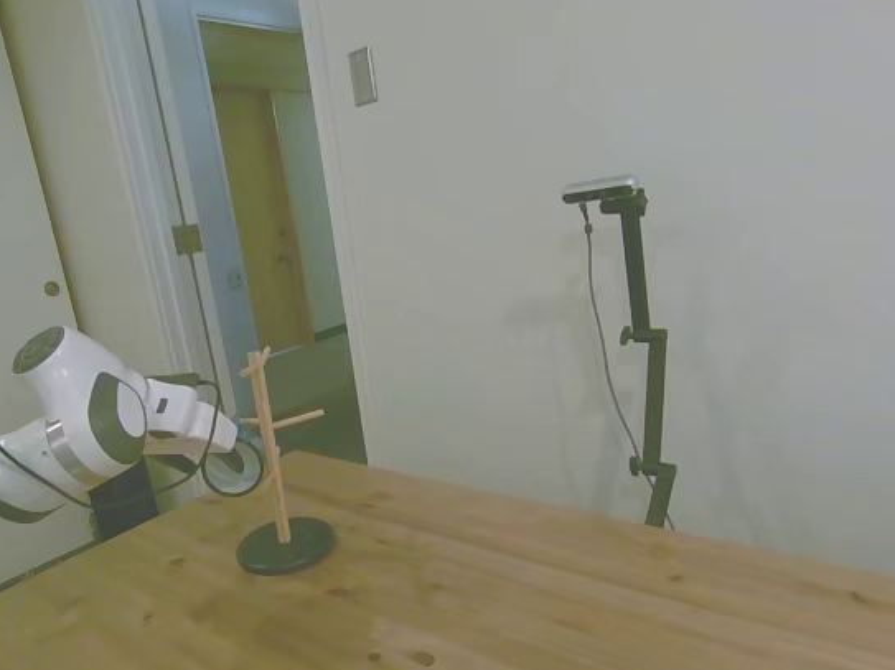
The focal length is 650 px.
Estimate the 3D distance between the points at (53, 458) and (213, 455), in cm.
25.6
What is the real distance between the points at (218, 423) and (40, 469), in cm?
21.9
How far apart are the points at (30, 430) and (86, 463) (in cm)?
7.6
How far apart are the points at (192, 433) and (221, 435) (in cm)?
4.3
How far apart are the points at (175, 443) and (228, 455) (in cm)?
8.2
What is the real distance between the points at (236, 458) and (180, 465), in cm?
9.3
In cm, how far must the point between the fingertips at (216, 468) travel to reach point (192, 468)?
4.1
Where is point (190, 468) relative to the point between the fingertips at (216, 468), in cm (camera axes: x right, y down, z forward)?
-4.1, 0.1, 0.4
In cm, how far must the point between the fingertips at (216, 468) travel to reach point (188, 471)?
4.3
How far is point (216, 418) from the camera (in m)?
0.83
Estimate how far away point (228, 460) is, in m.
0.92
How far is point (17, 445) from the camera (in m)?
0.68
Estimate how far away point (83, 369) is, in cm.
70.3
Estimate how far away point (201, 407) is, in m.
0.82
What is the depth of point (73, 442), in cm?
66.6
